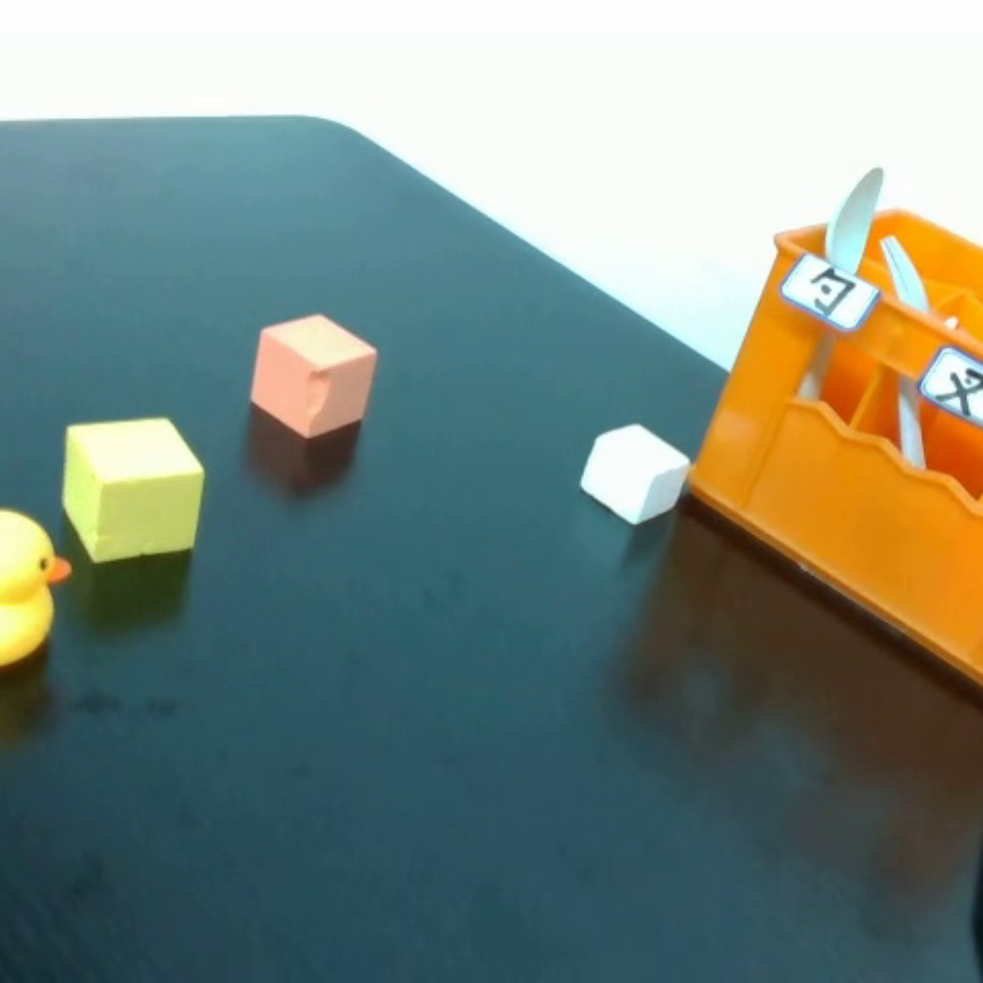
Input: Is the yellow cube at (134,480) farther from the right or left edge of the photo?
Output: right
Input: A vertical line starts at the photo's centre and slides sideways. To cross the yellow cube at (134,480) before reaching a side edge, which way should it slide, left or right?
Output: left
